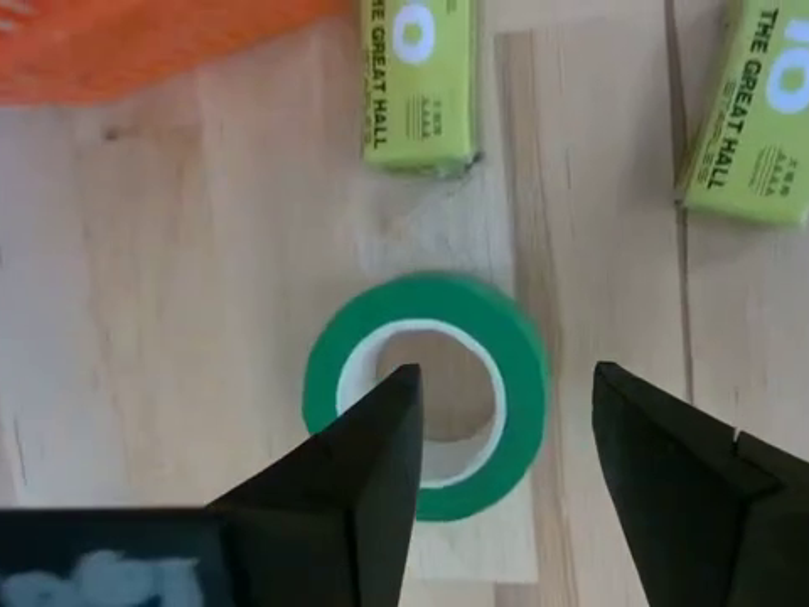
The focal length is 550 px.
Q: With 5 cm more along my pointing direction, would I still be short of the green tape roll?
A: no
Q: How much should the claw move across and up or down to aim at the green tape roll? Tell me briefly.
A: 1.5 cm to the left and 1.0 cm up.
